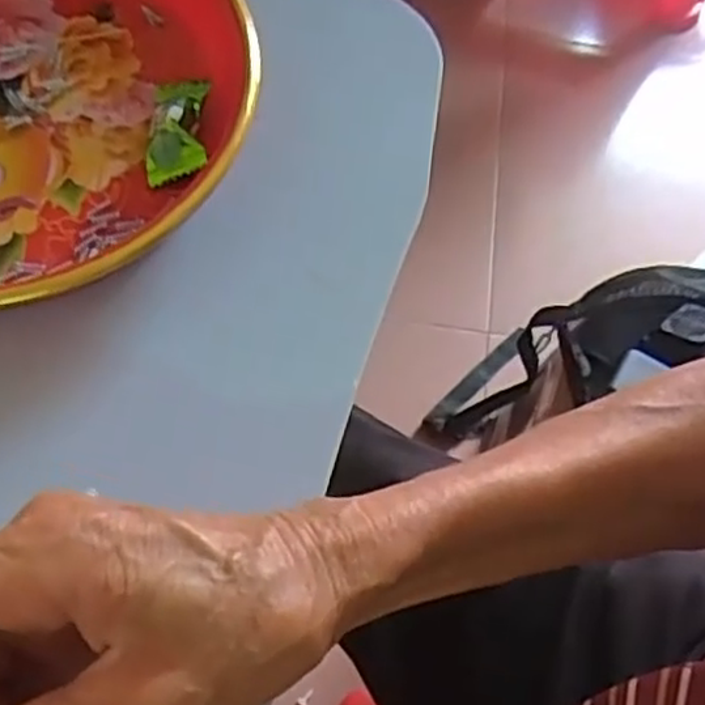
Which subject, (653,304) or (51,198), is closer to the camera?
(51,198)

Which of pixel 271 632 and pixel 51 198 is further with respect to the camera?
pixel 51 198

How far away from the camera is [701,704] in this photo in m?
0.375

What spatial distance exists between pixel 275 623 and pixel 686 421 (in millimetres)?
158

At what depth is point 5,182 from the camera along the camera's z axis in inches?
13.24

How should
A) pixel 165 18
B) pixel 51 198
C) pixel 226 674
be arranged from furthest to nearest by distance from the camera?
pixel 165 18, pixel 51 198, pixel 226 674

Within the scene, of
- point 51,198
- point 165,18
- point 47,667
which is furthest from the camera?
point 165,18

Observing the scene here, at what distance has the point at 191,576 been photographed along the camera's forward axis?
8.01 inches

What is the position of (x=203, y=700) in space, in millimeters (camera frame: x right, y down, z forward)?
(-36, 84, 196)

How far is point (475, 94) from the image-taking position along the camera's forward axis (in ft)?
5.066

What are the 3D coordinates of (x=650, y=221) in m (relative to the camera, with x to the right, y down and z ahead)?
(0.477, -0.204, 1.483)

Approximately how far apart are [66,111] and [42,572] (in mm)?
230

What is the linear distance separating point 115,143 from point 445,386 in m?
0.874

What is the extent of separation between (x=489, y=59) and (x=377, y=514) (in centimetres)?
146.2

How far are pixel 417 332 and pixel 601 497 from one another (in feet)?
3.046

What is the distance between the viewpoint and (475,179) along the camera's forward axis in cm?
139.6

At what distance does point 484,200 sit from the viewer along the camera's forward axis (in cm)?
139.3

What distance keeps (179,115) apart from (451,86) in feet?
4.169

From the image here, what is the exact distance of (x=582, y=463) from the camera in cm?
27.3

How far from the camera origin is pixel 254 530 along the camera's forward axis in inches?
8.86

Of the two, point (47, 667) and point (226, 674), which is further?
point (47, 667)

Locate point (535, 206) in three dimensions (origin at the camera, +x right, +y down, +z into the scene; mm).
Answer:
(286, -227, 1444)

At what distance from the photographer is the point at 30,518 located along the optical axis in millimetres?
198
